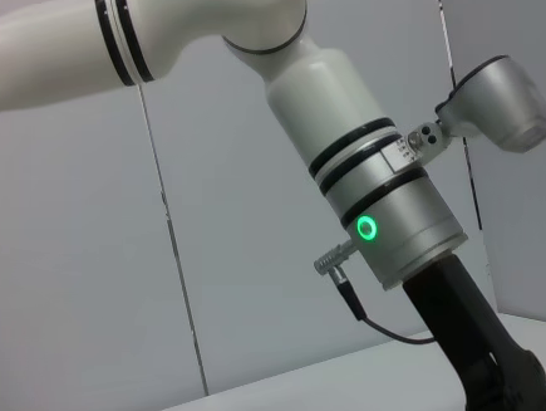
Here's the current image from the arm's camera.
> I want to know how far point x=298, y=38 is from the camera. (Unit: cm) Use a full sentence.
Measured from the camera, point x=298, y=38 is 46.7 cm away.
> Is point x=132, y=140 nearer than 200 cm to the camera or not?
yes
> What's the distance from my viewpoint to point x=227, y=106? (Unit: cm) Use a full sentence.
In camera coordinates, point x=227, y=106 has a depth of 92.4 cm.
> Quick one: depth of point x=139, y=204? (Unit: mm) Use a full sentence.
The distance from the camera to point x=139, y=204 is 903 mm.
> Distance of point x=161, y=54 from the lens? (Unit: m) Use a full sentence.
Measured from the camera, point x=161, y=54 is 0.471 m away.
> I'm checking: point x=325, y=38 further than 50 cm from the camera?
yes
